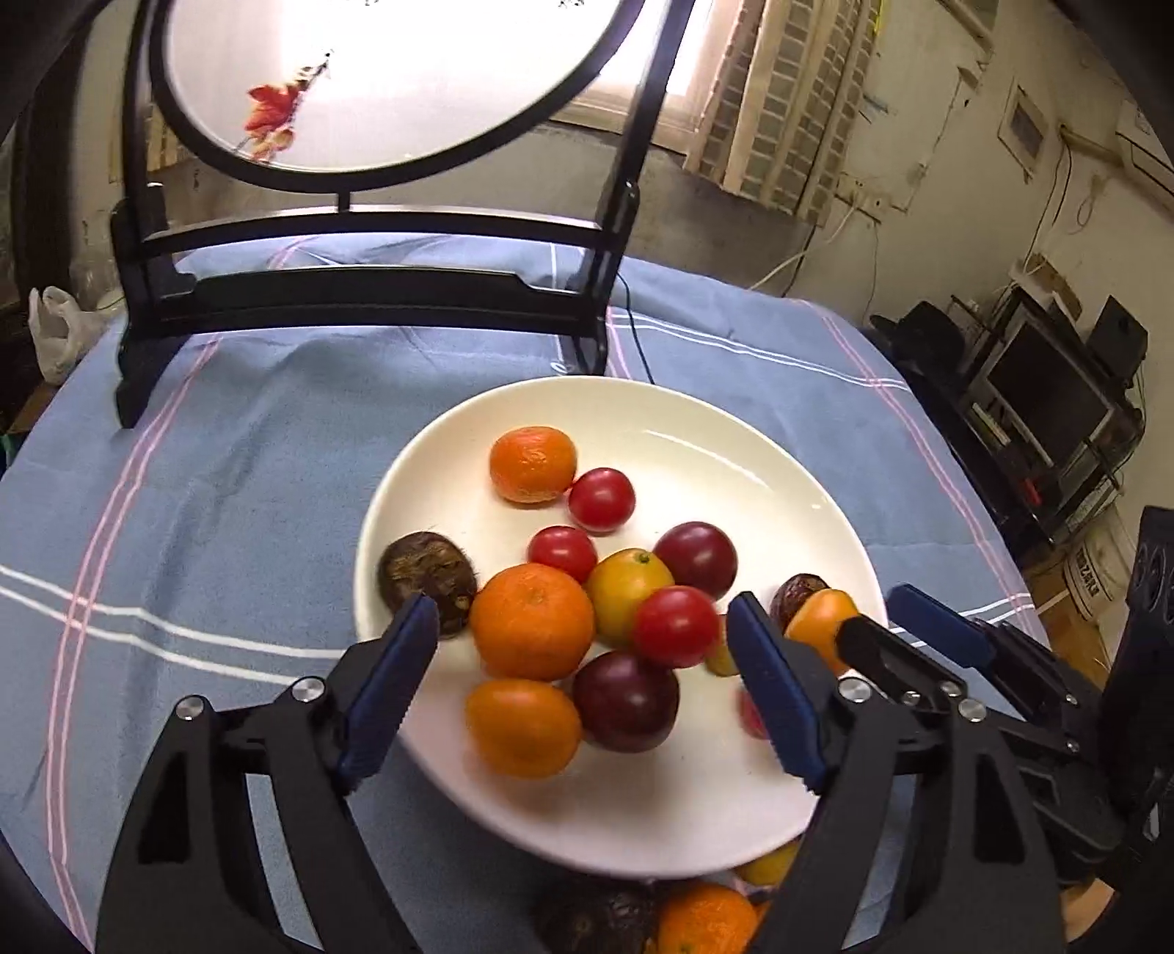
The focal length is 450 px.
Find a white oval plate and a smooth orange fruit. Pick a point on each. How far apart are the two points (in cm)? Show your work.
White oval plate: at (703, 803), depth ≈ 14.2 cm
Smooth orange fruit: at (532, 621), depth ≈ 14.5 cm
Difference in the image plane ≈ 10.4 cm
Depth difference = 14.5 − 14.2 = 0.3 cm
Distance = √(difference in the image plane² + depth difference²) = √(10.4² + 0.3²) = 10.4 cm
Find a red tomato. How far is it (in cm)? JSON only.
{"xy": [679, 624], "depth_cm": 13.7}
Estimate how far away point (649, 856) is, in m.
0.109
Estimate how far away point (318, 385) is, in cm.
24.6
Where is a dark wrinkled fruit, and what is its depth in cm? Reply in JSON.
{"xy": [430, 564], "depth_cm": 15.5}
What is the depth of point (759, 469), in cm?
26.3
